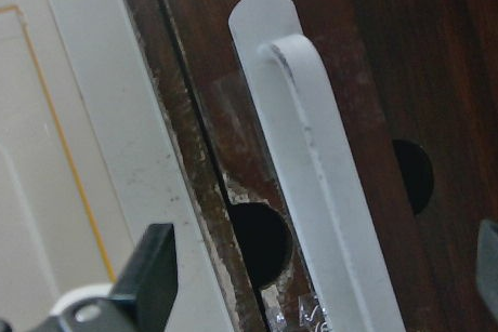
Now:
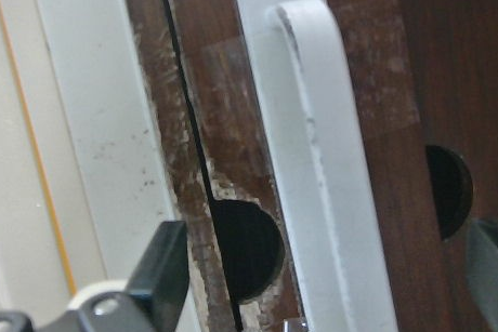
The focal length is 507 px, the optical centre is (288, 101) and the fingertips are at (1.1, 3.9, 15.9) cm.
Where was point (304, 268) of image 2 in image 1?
[310, 251]
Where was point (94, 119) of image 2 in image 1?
[125, 151]
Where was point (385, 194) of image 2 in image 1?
[366, 181]
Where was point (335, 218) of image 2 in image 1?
[335, 202]
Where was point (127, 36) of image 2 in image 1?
[146, 80]
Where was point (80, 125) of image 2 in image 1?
[114, 158]
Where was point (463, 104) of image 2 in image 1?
[417, 103]
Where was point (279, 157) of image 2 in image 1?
[281, 163]
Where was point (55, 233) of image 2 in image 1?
[100, 248]
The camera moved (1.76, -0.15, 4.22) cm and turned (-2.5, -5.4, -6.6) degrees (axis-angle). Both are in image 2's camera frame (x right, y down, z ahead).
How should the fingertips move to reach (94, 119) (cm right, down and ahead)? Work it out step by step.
Same point in image 1: (125, 151)
Lens distortion: small
Without the rotation = (125, 151) rotated by (2.5, 5.4, 6.6) degrees = (173, 112)
Disparity in x = 173 - 94 = 79 px
Pixels from centre = 173 - 288 = -115 px
Depth = (focal length × move right - pixels from centre × move ahead) / disparity = (507 × 1.76 - (-115) × 4.22) / 79 = (892.32 - (-485.3)) / 79 = 1377.62 / 79 = 17.4 cm
Right of the camera = (x - centre x) × depth / focal length = (94 - 288) × 17.4 / 507 = -6.7 cm
Down from the camera = (y - centre y) × depth / focal length = (119 - 101) × 17.4 / 507 = 0.6 cm
Offset = (right, down, depth) - fingertips = (-6.7, 0.6, 17.4) - (1.1, 3.9, 15.9) = (-7.8, -3.3, 1.5) cm
Would the fingertips close on that exact spot? no
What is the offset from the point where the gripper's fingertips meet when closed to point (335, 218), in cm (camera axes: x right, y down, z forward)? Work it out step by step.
Same point in image 1: (335, 202)
Lens distortion: small
Without the rotation = (335, 202) rotated by (2.5, 5.4, 6.6) degrees = (372, 188)
Disparity in x = 372 - 335 = 37 px
Pixels from centre = 372 - 288 = 84 px
Depth = (focal length × move right - pixels from centre × move ahead) / disparity = (507 × 1.76 - 84 × 4.22) / 37 = (892.32 - 354.48) / 37 = 537.84 / 37 = 14.5 cm
Right of the camera = (x - centre x) × depth / focal length = (335 - 288) × 14.5 / 507 = 1.3 cm
Down from the camera = (y - centre y) × depth / focal length = (218 - 101) × 14.5 / 507 = 3.3 cm
Offset = (right, down, depth) - fingertips = (1.3, 3.3, 14.5) - (1.1, 3.9, 15.9) = (0.2, -0.6, -1.4) cm
Would the fingertips close on that exact spot? yes
